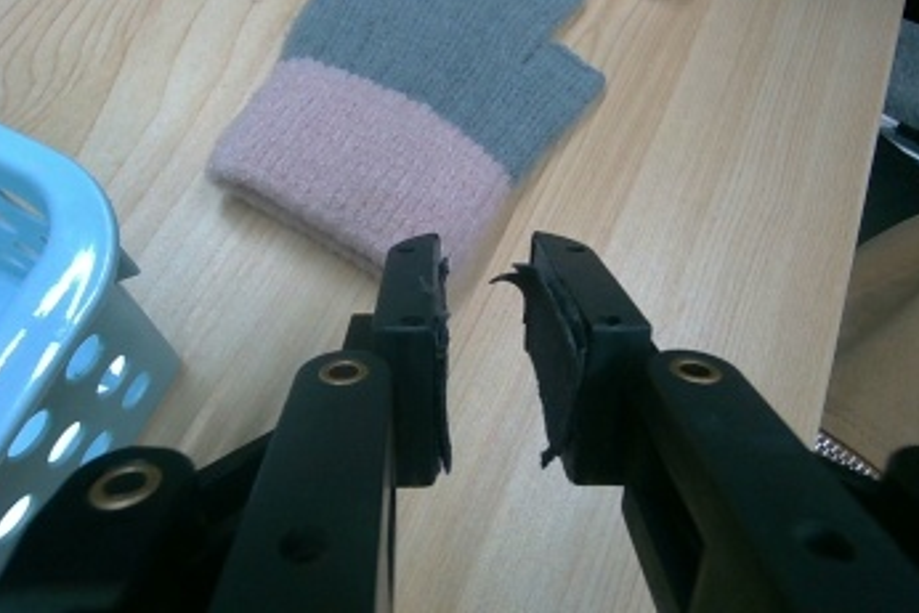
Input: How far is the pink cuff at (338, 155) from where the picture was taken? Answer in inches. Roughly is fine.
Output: Depth: 7 in.
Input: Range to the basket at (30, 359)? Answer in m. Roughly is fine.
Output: I'd estimate 0.08 m.
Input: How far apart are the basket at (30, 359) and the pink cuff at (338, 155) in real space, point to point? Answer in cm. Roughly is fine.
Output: About 11 cm apart.
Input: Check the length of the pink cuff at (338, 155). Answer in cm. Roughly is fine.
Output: About 8 cm, I think.
